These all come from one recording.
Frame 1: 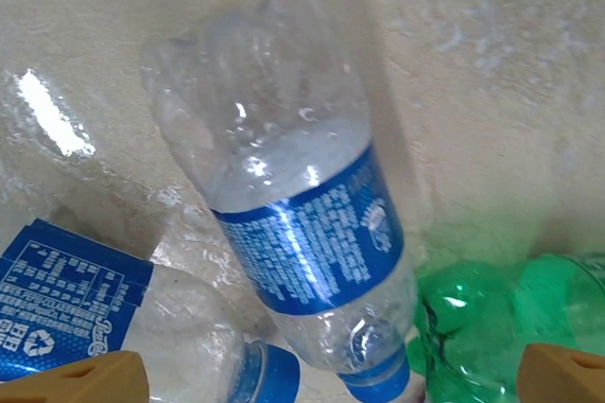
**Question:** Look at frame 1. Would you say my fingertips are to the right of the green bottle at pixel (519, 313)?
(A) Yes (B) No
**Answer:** B

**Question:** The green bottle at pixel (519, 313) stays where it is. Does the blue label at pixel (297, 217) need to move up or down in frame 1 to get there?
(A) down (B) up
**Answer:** A

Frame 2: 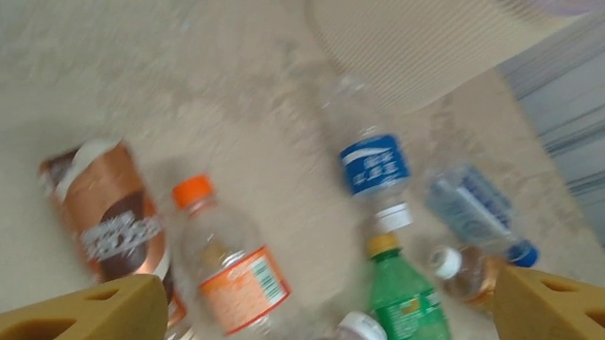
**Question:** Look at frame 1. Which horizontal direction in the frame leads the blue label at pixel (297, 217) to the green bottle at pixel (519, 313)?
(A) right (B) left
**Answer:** A

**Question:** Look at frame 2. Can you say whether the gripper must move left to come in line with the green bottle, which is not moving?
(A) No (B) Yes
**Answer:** A

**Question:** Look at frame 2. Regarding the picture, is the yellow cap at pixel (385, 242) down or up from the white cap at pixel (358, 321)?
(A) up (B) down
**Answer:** A

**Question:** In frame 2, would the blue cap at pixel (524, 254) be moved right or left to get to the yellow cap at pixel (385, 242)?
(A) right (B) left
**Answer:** B

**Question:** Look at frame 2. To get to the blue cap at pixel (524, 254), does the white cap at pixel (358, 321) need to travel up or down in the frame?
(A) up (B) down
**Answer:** A

